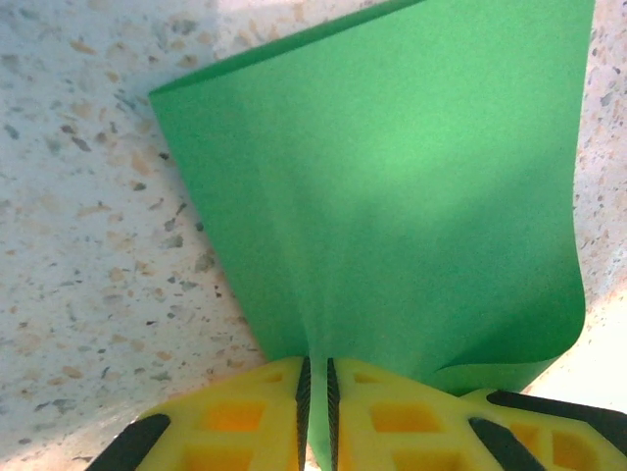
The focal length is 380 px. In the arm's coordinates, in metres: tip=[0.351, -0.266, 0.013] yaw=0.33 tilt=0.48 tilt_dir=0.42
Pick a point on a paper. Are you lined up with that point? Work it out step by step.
Paper: at (392, 187)
Going straight down, the gripper lands at: (316, 372)
Error right in the picture ≈ 0.018 m
Error up in the picture ≈ 0.046 m
Picture right, in the arm's axes = (cos(yaw), sin(yaw)) = (cos(0.33), sin(0.33)) = (0.946, 0.324)
Picture up, in the arm's axes = (-sin(yaw), cos(yaw)) = (-0.324, 0.946)
Move = error right × picture right + error up × picture up = 0.018 × (0.946, 0.324) + 0.046 × (-0.324, 0.946) = (0.002, 0.049) m
Target = tip + move = (0.351, -0.266) + (0.002, 0.049) = (0.353, -0.217) m
Distance to move = √(0.002² + 0.049²) = 0.049 m
Lined up (within 0.02 m)? 0.049 ≥ 0.02, so no
